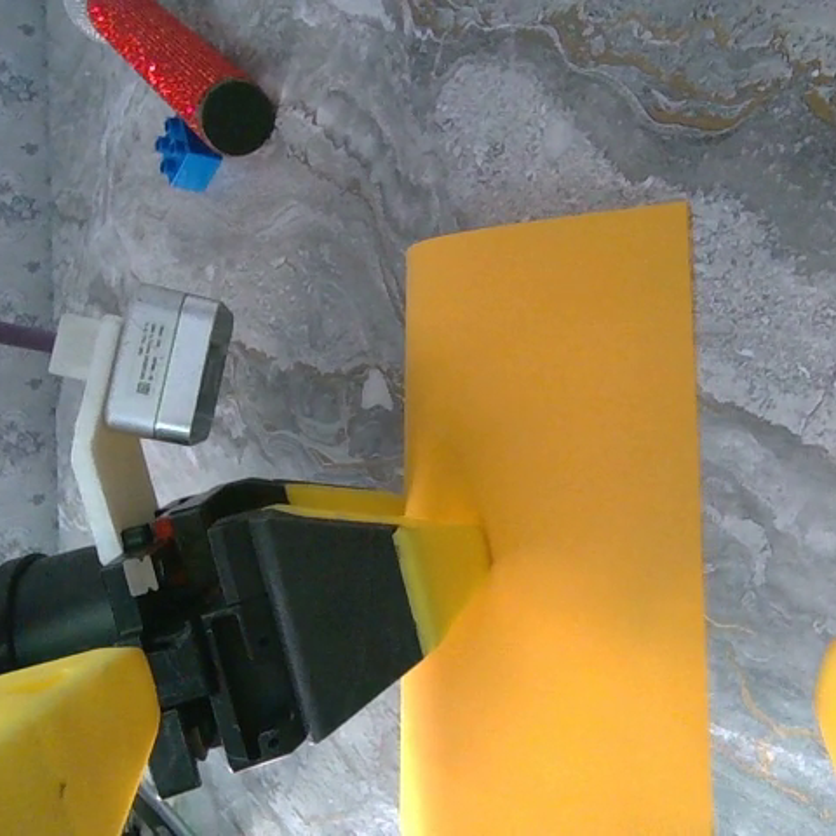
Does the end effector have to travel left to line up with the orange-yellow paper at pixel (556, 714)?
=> no
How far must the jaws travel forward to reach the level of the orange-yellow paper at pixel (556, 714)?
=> Approximately 84 millimetres.
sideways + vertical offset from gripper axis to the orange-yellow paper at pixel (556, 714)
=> Right 24 millimetres / down 104 millimetres.
